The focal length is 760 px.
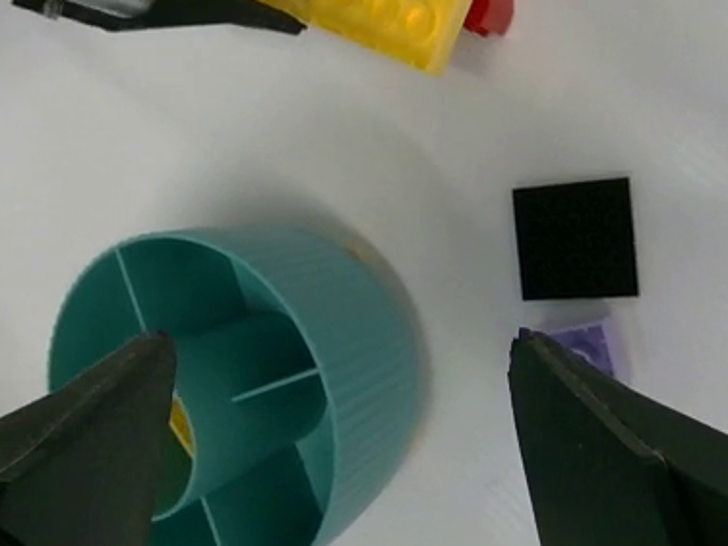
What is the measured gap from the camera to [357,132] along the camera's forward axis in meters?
0.356

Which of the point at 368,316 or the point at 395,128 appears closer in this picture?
the point at 368,316

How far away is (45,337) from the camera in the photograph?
473 millimetres

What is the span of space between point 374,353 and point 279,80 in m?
0.150

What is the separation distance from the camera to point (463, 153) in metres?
0.333

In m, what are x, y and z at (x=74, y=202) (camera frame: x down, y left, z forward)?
(-0.042, 0.171, 0.447)

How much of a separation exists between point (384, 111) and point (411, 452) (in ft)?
0.524

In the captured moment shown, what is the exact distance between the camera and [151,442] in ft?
0.441

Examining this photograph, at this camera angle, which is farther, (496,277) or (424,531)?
(424,531)

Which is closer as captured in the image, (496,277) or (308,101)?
(496,277)

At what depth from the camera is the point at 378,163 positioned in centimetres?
35.2

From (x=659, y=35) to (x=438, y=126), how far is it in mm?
97

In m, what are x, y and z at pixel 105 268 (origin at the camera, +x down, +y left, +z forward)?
(-0.002, 0.110, 0.322)

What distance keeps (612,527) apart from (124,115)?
15.08 inches

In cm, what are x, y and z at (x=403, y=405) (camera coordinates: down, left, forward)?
(5.6, -1.7, 32.5)

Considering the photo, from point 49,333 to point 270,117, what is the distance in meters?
0.211

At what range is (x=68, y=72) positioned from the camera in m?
0.437

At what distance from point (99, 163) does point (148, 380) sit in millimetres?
335

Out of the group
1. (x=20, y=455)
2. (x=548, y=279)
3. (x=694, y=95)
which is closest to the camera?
(x=20, y=455)

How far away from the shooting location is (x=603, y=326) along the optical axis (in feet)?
0.966

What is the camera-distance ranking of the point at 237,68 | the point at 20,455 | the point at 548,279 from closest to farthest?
the point at 20,455
the point at 548,279
the point at 237,68

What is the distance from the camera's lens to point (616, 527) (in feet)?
0.310

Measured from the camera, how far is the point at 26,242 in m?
0.472
